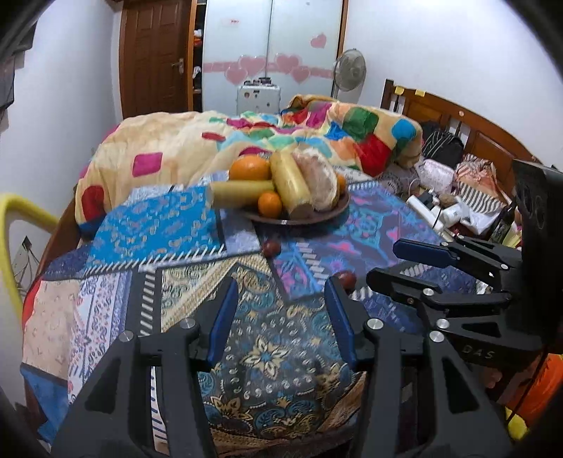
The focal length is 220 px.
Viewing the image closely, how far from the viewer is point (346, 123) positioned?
777 millimetres

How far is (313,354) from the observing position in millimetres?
151

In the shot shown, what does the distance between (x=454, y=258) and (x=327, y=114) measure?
2.892 feet

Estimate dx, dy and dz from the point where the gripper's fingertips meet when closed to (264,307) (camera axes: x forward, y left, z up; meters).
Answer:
(0.058, 0.017, -0.038)

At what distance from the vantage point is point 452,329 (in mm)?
72

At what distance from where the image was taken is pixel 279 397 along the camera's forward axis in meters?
0.12

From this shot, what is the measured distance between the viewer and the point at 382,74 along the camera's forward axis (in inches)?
54.10

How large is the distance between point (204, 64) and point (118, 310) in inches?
83.56

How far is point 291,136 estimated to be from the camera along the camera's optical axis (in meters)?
0.67

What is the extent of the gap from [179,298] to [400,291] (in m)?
0.19

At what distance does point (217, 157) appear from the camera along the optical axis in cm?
51.8

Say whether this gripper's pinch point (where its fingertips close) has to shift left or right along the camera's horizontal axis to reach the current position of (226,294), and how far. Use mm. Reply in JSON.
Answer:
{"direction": "left", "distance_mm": 28}

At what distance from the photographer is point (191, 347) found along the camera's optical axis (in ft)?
0.22

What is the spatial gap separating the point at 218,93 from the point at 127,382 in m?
2.18

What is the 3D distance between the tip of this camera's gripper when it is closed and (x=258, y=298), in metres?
0.08

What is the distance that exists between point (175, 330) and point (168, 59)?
2.80 metres

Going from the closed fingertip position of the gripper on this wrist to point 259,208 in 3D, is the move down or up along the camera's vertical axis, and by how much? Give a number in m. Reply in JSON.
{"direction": "up", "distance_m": 0.057}

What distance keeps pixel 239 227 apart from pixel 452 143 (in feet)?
4.00

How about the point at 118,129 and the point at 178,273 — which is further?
the point at 118,129

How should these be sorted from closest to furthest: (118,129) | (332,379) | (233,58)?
(332,379) < (118,129) < (233,58)

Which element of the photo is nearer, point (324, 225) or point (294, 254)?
point (294, 254)

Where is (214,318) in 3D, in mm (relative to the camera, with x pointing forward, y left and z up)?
(82, 28, -38)

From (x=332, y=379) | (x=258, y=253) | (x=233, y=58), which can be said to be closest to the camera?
(x=332, y=379)

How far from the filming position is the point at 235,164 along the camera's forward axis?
30.8cm

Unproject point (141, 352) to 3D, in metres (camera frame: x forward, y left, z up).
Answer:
(0.059, 0.053, -0.047)

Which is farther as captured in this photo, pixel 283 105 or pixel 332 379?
pixel 283 105

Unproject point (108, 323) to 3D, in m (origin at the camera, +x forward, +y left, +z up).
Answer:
(0.147, 0.174, -0.096)
